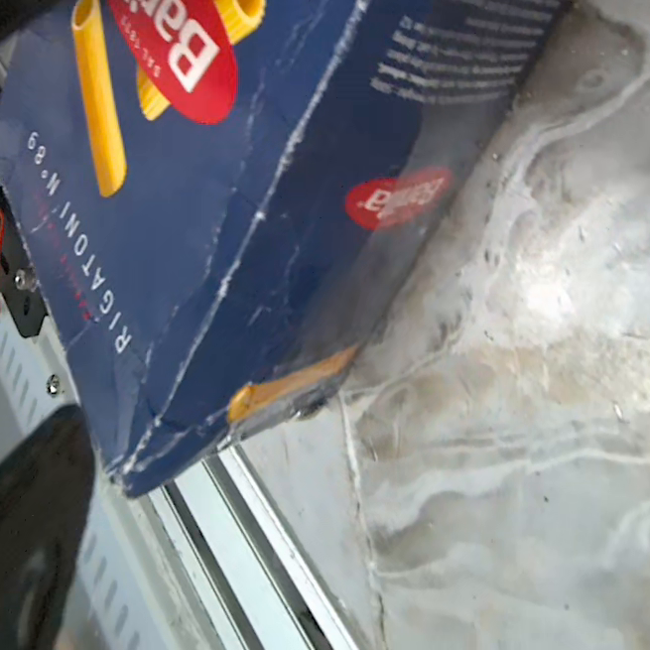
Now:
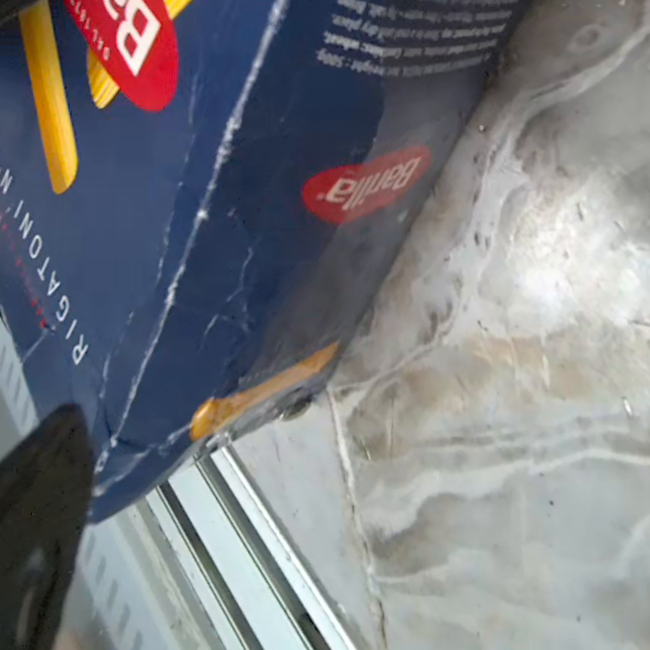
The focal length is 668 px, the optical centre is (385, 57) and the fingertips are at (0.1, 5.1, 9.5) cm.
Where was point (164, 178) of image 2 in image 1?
[217, 184]
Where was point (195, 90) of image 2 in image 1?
[254, 107]
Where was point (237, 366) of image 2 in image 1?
[274, 354]
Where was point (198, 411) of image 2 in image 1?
[236, 395]
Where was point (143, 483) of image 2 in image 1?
[183, 461]
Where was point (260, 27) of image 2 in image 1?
[326, 56]
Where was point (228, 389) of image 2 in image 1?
[264, 376]
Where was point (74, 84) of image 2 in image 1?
[124, 98]
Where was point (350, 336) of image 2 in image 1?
[365, 343]
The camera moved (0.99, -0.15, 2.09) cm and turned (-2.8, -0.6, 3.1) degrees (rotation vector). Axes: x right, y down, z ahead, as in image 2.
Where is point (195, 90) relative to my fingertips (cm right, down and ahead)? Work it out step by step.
Match in image 1: (254, 107)
Lens distortion: small
Without the rotation = (254, 107) rotated by (2.8, 0.6, -3.1) degrees = (264, 81)
Parallax in x = 264 - 195 = 69 px
Pixels from centre = 264 - 385 = -121 px
Depth = (focal length · move right - pixels from centre · move ahead) / parallax = (668 · 0.99 - (-121) · 2.09) / 69 = (661.32 - (-252.89)) / 69 = 914.21 / 69 = 13.2 cm
Right of the camera = (x - centre x) · depth / focal length = (195 - 385) · 13.2 / 668 = -3.8 cm
Down from the camera = (y - centre y) · depth / focal length = (90 - 57) · 13.2 / 668 = 0.7 cm
Offset = (right, down, depth) - fingertips = (-3.8, 0.7, 13.2) - (0.1, 5.1, 9.5) = (-3.9, -4.4, 3.7) cm
Between the fingers? no
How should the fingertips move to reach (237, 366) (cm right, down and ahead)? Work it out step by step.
Match in image 1: (274, 354)
Lens distortion: small
Without the rotation = (274, 354) rotated by (2.8, 0.6, -3.1) degrees = (298, 321)
Parallax in x = 298 - 237 = 61 px
Pixels from centre = 298 - 385 = -87 px
Depth = (focal length · move right - pixels from centre · move ahead) / parallax = (668 · 0.99 - (-87) · 2.09) / 61 = (661.32 - (-181.83)) / 61 = 843.15 / 61 = 13.8 cm
Right of the camera ≈ -3.1 cm
Down from the camera ≈ 6.0 cm
Offset = (right, down, depth) - fingertips = (-3.1, 6.0, 13.8) - (0.1, 5.1, 9.5) = (-3.2, 0.9, 4.3) cm
Between the fingers? no
